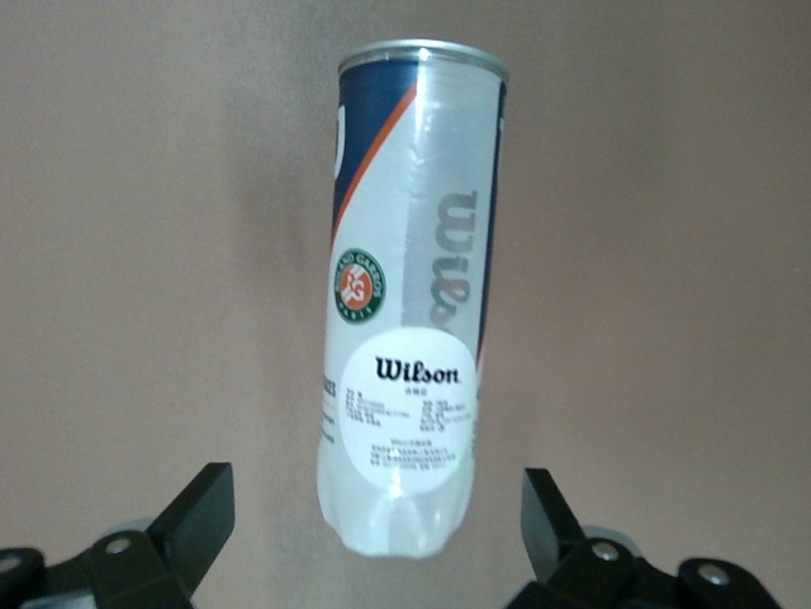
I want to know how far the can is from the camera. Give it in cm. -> About 18.8 cm from the camera.
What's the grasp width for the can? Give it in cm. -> It measures about 6.7 cm.
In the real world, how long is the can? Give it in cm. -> It's about 21.1 cm long.
